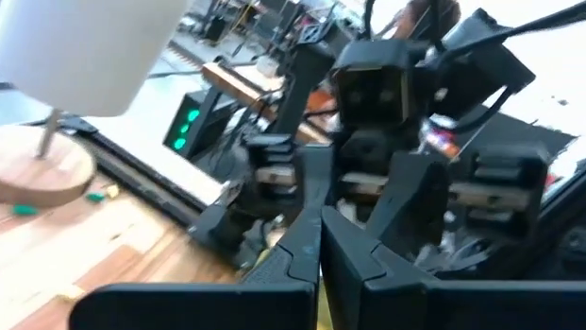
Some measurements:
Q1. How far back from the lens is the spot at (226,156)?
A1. 2457 millimeters

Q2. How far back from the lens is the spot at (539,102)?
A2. 3320 millimeters

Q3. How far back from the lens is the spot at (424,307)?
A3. 38 millimeters

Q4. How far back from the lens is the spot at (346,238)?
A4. 79 millimeters

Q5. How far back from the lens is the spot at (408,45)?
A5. 188 millimeters

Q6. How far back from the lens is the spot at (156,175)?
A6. 589 millimeters

